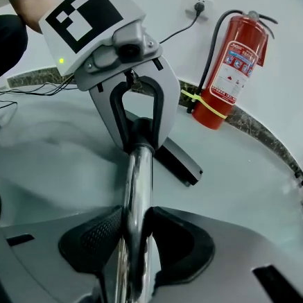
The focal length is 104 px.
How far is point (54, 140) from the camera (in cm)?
19.9
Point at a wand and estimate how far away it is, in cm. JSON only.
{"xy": [138, 184], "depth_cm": 11.4}
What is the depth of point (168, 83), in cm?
10.1
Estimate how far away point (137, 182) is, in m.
0.114
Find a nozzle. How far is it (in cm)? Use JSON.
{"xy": [182, 162], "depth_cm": 17.5}
